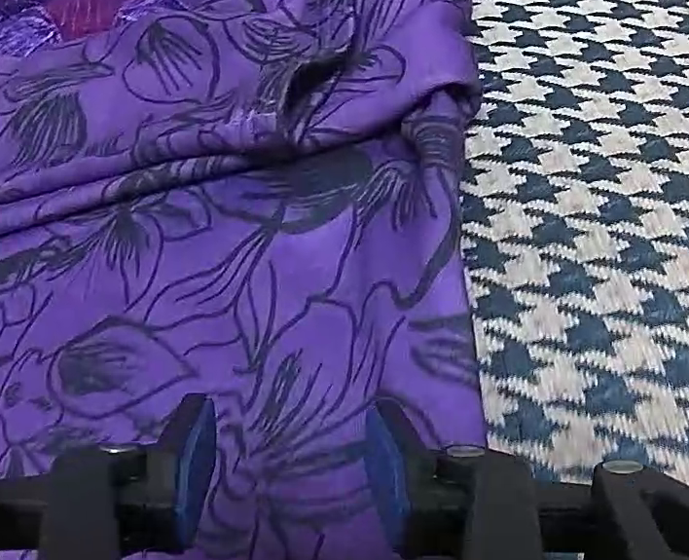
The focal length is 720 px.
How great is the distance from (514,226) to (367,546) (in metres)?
0.123

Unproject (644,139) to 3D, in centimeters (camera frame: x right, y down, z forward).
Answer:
(11.4, -5.1, 25.5)

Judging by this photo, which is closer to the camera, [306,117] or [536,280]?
[536,280]

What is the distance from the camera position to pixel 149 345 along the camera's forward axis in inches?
10.01

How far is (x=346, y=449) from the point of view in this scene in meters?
0.204

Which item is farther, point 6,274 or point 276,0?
point 276,0

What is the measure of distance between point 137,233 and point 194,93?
0.076 meters

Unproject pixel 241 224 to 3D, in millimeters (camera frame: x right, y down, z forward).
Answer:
(-38, -21, 271)

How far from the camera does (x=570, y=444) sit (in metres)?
0.194

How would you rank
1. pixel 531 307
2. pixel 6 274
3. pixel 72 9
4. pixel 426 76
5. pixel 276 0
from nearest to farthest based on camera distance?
pixel 531 307, pixel 426 76, pixel 6 274, pixel 276 0, pixel 72 9

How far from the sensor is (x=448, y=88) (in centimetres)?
26.5

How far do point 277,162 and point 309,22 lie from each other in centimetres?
7.2

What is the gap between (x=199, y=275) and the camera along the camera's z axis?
0.267m

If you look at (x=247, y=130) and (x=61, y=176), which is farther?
(x=61, y=176)

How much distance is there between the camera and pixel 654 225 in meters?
0.230

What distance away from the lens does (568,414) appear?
20.0 cm

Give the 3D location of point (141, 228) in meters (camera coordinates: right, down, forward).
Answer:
(-0.083, -0.021, 0.291)

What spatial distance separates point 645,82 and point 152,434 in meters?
0.232

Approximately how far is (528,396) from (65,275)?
0.640 ft

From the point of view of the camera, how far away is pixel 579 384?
205mm

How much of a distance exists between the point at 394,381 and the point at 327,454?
1.23 inches

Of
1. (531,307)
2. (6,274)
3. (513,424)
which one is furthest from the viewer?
(6,274)

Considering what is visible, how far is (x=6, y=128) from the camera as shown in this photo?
13.33 inches
